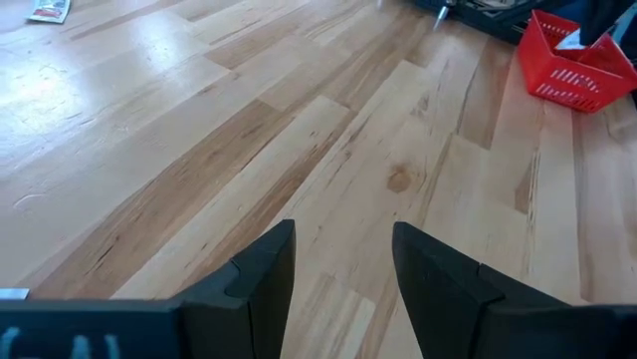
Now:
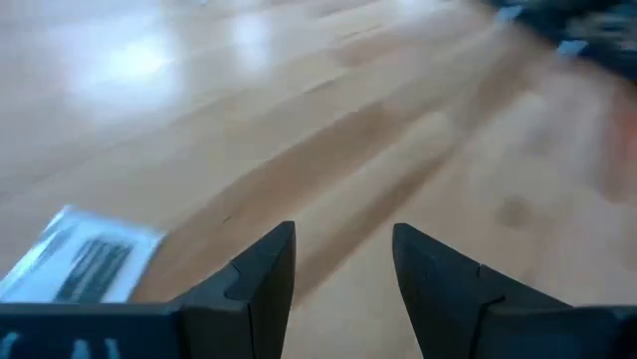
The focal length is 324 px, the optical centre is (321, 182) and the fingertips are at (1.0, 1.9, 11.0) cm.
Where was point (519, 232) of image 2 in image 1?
[402, 196]
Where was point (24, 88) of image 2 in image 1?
out of view
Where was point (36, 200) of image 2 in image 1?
out of view
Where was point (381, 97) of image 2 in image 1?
[265, 91]
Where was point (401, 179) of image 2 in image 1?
[296, 163]
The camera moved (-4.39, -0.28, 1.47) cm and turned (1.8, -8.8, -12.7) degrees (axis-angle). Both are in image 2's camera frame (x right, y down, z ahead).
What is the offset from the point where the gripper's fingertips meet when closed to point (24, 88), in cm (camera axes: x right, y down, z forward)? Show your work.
Match in image 1: out of view, so can't triangulate
Estimated depth ≈ 23.0 cm
Right of the camera ≈ -21.4 cm
Down from the camera ≈ -6.8 cm
From the fingertips = (right, down, depth) - fingertips = (-21.4, -6.8, 23.0) - (1.0, 1.9, 11.0) = (-22.4, -8.7, 12.0) cm
Between the fingers? no
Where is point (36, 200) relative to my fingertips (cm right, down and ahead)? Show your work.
Match in image 1: out of view, so can't triangulate
Estimated depth ≈ 18.3 cm
Right of the camera ≈ -16.3 cm
Down from the camera ≈ 1.0 cm
From the fingertips = (right, down, depth) - fingertips = (-16.3, 1.0, 18.3) - (1.0, 1.9, 11.0) = (-17.3, -0.9, 7.3) cm
Between the fingers? no
